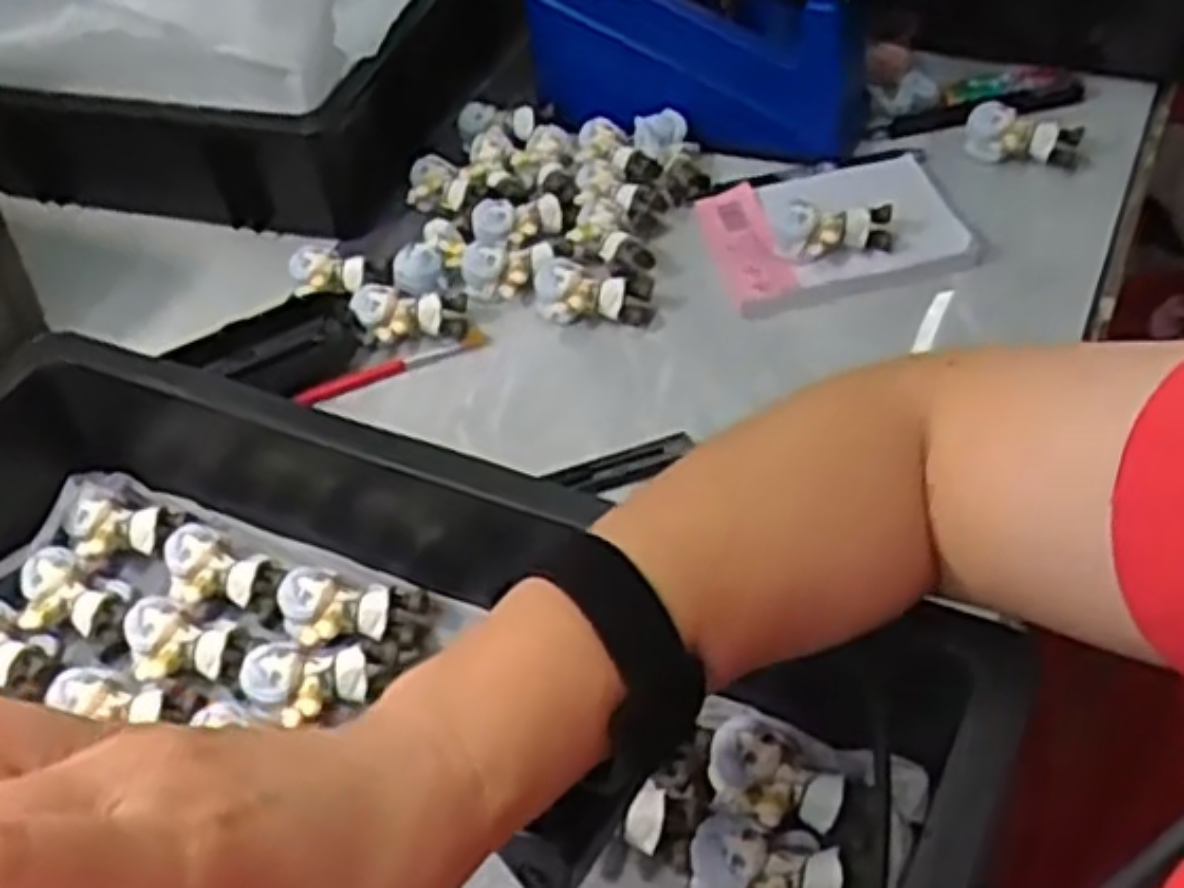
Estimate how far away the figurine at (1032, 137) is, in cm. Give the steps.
Opposite edges: (964, 127), (1081, 145)
Real size ~ 6.4 cm
Size in the image = sqrt((1081 - 964)**2 + (145 - 127)**2) = 118 px
Focal length ~ 1200 px
Depth = focal length * real size / size in the image = 1200 * 6.4 / 118 = 65.1 cm
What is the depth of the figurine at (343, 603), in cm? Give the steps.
Opposite edges: (276, 607), (433, 607)
Real size ~ 6.7 cm
Size in the image = 433 - 276 = 157 px
Depth = focal length * real size / size in the image = 1200 * 6.7 / 157 = 51.2 cm
